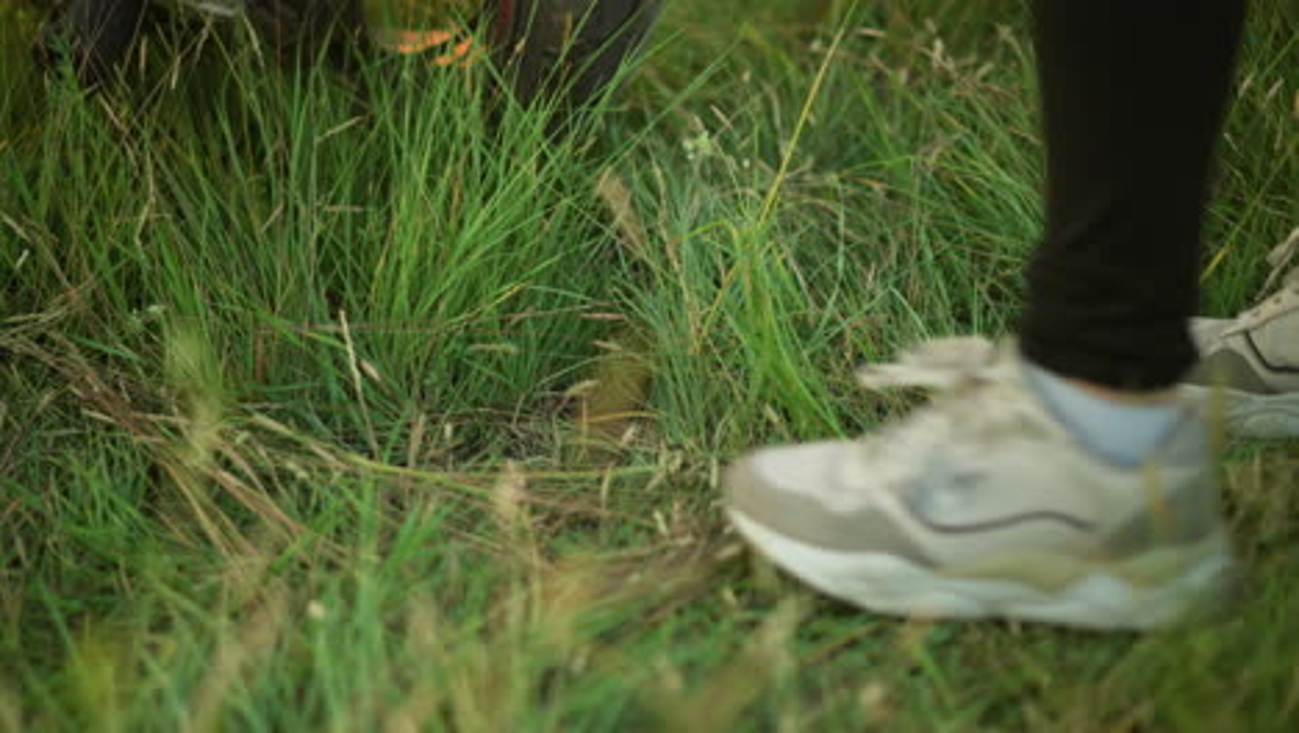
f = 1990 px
Q: How long is the sneaker sole near [1000, 595] please? Give it in centimetres.
A: 26.9 cm
Q: Give an estimate of the distance between the gray ankle sock near [1106, 417] and the white sneaker near [986, 506]. Give it in centimetres.
A: 8.1 cm
Q: I'd like the real length of the white sneaker near [986, 506], please. Give it in centimetres.
A: 27.1 cm
